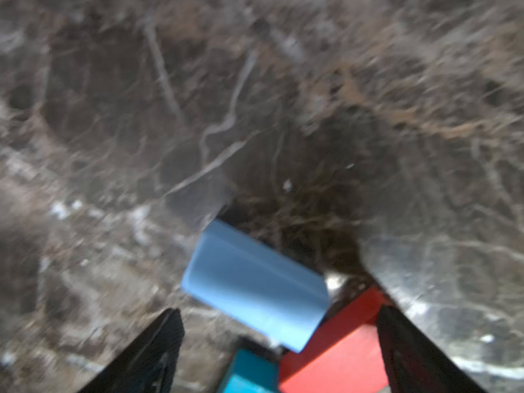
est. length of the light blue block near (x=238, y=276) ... 0.058 m
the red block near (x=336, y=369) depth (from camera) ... 0.105 m
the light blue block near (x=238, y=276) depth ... 0.097 m
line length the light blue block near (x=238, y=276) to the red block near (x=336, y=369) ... 0.060 m
